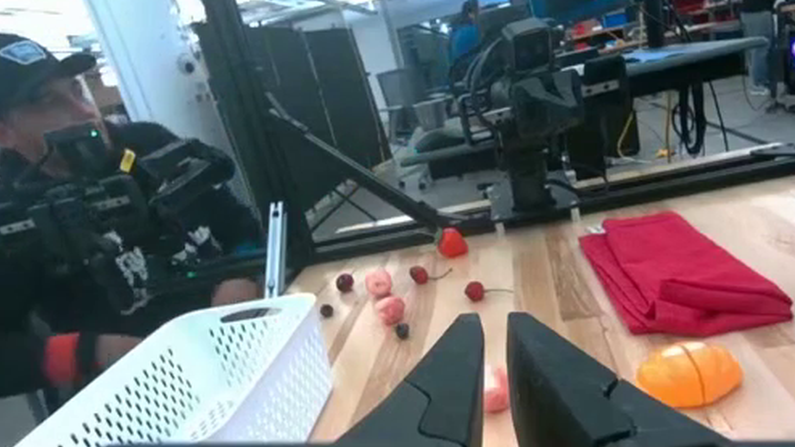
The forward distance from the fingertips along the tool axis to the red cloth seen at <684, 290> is 29.0cm.
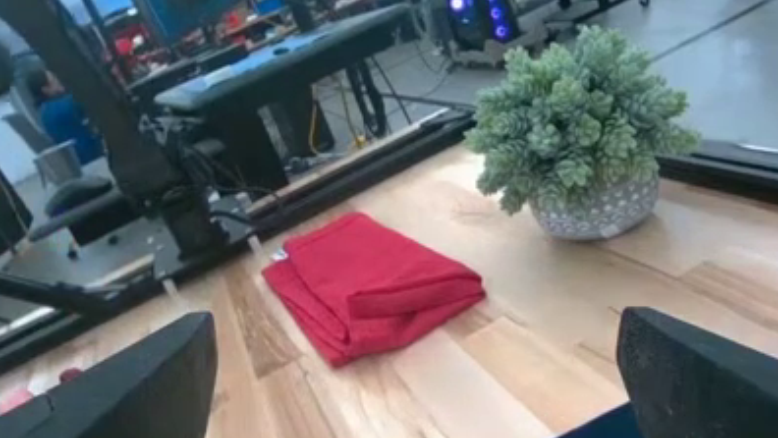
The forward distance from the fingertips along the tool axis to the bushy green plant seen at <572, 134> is 30.0cm.
